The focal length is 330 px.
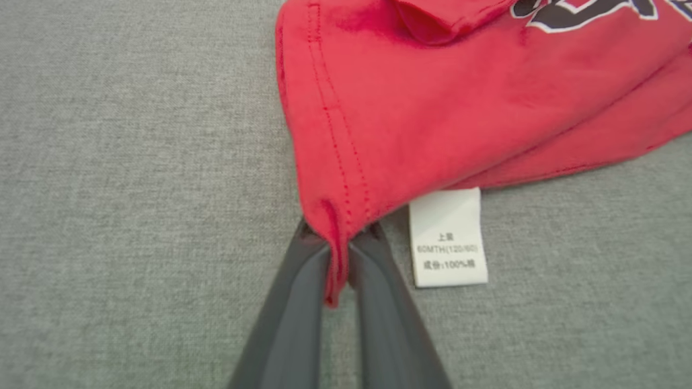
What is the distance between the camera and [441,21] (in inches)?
6.05

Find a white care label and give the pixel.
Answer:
(447,237)

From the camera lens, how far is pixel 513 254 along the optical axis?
0.119m

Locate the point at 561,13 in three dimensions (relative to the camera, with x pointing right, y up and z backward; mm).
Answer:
(114, 95, -168)

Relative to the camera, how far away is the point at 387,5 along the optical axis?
0.533 feet

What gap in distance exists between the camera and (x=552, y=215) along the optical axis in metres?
0.128

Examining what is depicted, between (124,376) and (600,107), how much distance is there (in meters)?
0.200

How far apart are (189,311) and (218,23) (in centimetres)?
14.7

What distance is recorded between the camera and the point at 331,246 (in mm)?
85

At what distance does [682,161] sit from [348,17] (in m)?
0.170

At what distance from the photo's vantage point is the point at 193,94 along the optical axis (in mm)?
138

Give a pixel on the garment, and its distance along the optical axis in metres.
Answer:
(436, 89), 0.137 metres

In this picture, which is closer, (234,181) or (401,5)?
(234,181)

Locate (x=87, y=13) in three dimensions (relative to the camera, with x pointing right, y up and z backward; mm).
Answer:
(-143, 100, -164)

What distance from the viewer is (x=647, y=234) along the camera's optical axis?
128mm

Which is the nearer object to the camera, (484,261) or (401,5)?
(484,261)

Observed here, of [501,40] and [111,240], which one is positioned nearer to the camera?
[111,240]

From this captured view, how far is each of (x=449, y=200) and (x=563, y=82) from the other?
0.077m

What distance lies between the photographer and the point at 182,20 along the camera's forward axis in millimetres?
166
